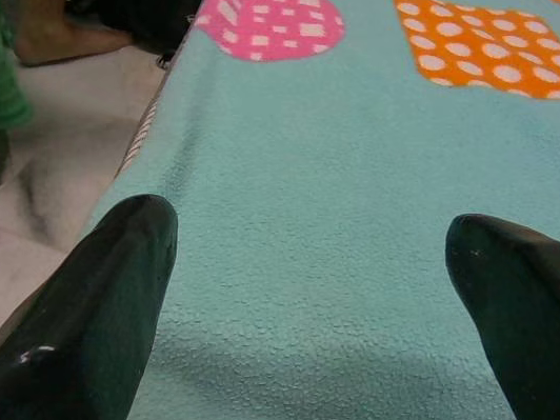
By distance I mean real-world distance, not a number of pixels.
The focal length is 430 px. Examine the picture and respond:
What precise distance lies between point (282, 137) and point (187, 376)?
0.130 meters

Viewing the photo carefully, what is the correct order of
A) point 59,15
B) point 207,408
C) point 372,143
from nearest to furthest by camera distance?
point 207,408, point 372,143, point 59,15

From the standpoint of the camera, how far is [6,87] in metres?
0.792

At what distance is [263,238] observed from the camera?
0.191 meters

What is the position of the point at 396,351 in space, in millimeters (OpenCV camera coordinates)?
(45, 55, 167)

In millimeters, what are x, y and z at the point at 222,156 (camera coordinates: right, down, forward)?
(-29, -27, 220)

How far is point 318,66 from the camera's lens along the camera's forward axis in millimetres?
284

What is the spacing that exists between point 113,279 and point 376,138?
7.87 inches

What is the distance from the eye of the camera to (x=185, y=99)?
0.241 metres

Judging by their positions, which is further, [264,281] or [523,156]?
[523,156]

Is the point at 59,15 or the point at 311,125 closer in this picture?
the point at 311,125

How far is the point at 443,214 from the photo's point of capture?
210 mm

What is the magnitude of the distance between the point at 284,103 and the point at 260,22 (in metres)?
0.098

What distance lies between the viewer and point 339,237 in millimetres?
196

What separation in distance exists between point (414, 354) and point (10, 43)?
3.431 feet

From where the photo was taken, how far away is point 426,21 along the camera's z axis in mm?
345

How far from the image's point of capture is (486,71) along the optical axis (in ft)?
0.997

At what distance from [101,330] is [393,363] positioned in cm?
13.0

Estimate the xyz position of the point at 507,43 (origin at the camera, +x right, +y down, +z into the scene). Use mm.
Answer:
(182, -133, 335)

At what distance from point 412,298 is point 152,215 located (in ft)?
0.420

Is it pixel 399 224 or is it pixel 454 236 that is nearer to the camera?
pixel 454 236

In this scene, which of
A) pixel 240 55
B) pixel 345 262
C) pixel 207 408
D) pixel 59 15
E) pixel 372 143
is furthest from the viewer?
pixel 59 15

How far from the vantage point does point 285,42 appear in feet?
0.984
